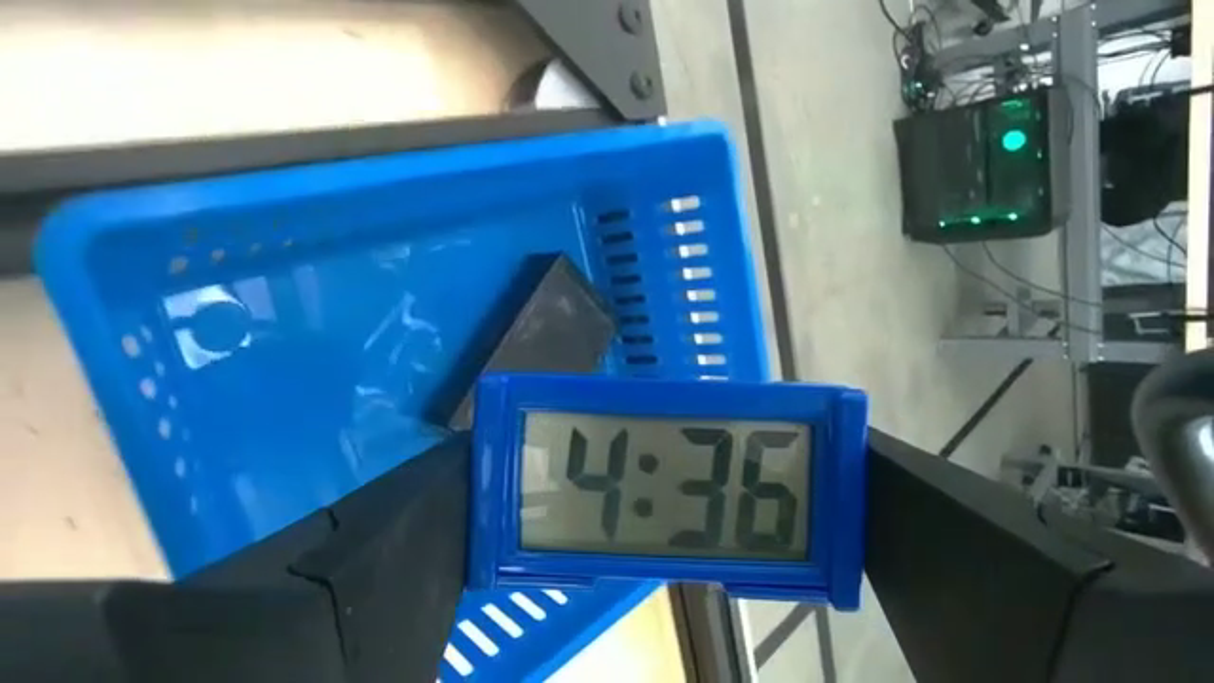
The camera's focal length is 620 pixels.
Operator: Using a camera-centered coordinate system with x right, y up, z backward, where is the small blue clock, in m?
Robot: (0.010, -0.020, -0.091)
